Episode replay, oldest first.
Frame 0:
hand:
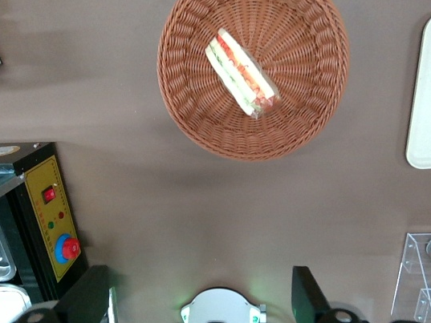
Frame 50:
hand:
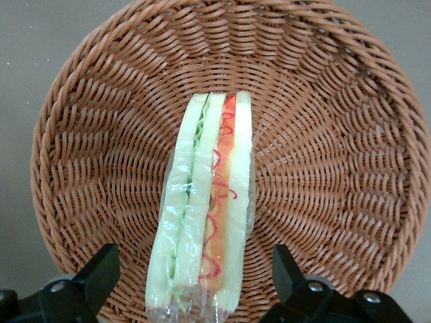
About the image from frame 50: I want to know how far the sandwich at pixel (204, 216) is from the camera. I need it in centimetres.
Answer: 14.3 cm.
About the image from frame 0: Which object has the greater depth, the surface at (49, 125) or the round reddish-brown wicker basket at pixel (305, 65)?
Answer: The surface at (49, 125) is more distant.
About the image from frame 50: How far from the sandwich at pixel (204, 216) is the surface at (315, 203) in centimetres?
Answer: About 12.9 cm, straight-line.
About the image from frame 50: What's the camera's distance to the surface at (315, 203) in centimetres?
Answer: Somewhere near 23.1 cm.
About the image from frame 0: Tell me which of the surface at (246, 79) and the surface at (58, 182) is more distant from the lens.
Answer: That would be the surface at (58, 182).
